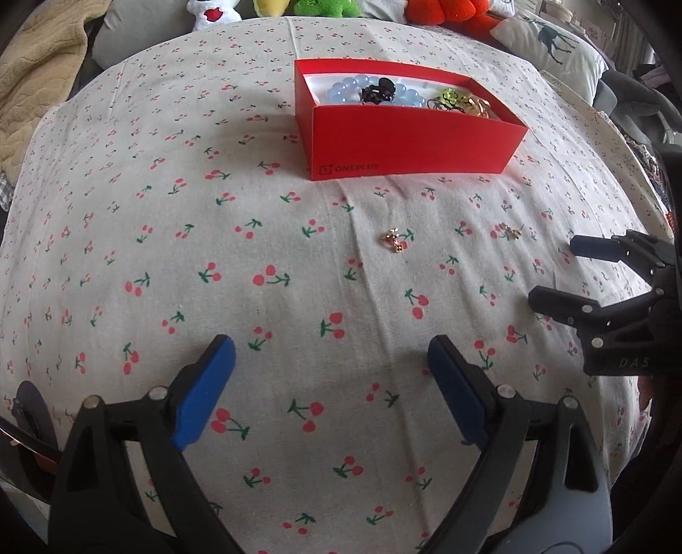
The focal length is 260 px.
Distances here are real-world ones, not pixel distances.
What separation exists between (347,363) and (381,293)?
0.039m

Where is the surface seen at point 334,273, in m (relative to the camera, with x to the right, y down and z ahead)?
(0.002, 0.003, 0.133)

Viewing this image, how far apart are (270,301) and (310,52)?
35.0 centimetres

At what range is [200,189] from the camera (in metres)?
0.149

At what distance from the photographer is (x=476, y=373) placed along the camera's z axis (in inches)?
3.03

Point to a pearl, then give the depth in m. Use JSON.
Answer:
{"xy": [509, 231], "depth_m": 0.157}

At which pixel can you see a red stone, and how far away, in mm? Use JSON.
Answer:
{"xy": [394, 240], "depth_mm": 146}

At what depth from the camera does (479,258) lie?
0.476 ft

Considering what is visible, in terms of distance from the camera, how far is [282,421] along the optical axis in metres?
0.097

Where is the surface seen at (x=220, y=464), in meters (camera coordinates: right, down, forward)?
(-0.048, 0.086, 0.083)

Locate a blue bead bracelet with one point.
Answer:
[341,91]

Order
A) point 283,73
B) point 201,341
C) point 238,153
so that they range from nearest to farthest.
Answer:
1. point 201,341
2. point 238,153
3. point 283,73

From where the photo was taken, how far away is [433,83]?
0.601ft

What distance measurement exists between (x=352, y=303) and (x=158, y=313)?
101 mm

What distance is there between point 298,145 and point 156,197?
108mm

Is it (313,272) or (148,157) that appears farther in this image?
(148,157)

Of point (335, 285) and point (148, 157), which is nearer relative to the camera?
point (335, 285)

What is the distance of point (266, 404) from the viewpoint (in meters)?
0.100

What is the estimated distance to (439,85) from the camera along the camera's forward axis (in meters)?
0.184

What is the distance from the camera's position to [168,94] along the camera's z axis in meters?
0.221

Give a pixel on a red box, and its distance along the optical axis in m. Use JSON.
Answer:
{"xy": [408, 141], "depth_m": 0.149}
